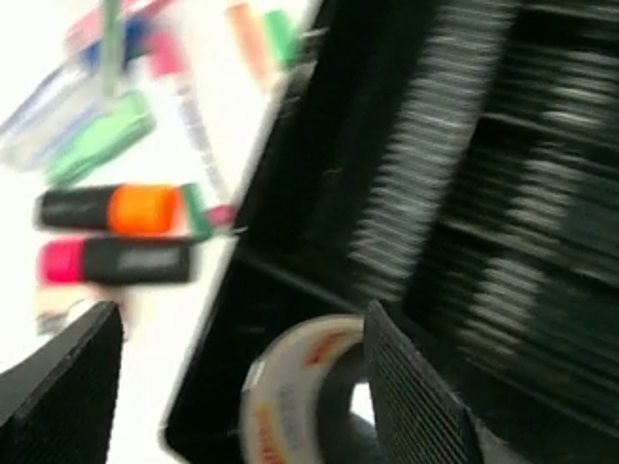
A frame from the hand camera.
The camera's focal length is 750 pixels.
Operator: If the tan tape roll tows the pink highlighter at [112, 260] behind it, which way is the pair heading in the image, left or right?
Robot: right
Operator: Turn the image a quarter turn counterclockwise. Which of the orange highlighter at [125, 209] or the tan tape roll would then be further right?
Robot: the tan tape roll
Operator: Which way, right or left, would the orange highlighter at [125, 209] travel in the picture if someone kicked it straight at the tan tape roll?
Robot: right
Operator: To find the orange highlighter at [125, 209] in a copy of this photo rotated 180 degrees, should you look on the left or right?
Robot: right
